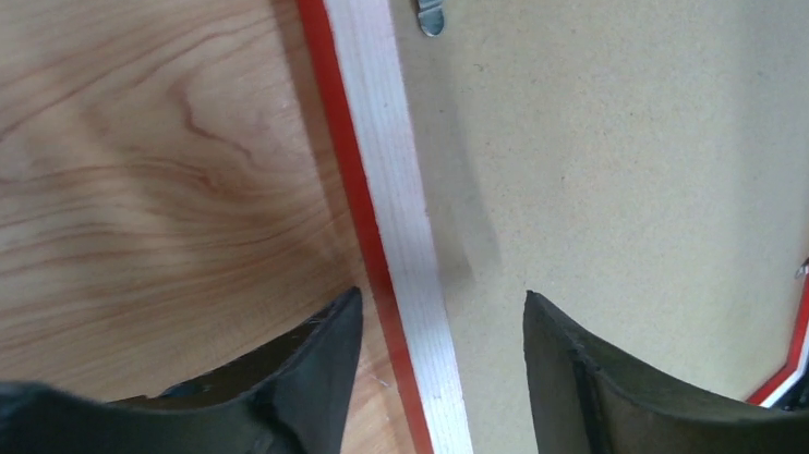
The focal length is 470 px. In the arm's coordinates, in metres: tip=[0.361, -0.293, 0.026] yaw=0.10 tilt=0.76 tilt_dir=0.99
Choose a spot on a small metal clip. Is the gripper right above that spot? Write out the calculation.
Small metal clip: pixel (431, 9)
Where the gripper would land: (437, 298)
Error right in the image ~ -0.002 m
Error up in the image ~ 0.085 m
Image right, in the arm's axes = (cos(yaw), sin(yaw)) = (cos(0.10), sin(0.10)) = (0.995, 0.100)
Image up, in the arm's axes = (-sin(yaw), cos(yaw)) = (-0.100, 0.995)
Move = error right * image right + error up * image up = -0.002 * (0.995, 0.100) + 0.085 * (-0.100, 0.995) = (-0.010, 0.084) m
New position = tip + move = (0.361, -0.293) + (-0.010, 0.084) = (0.351, -0.209) m
Distance to move = sqrt((-0.010)**2 + 0.084**2) = 0.085 m
Lined up (within 0.02 m)? 0.085 >= 0.02, so no
